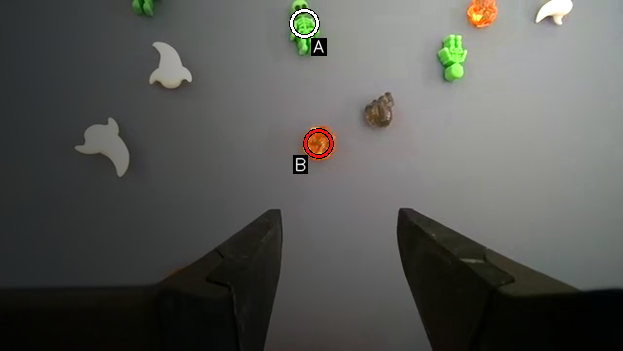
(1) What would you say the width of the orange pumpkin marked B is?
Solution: about 1 in
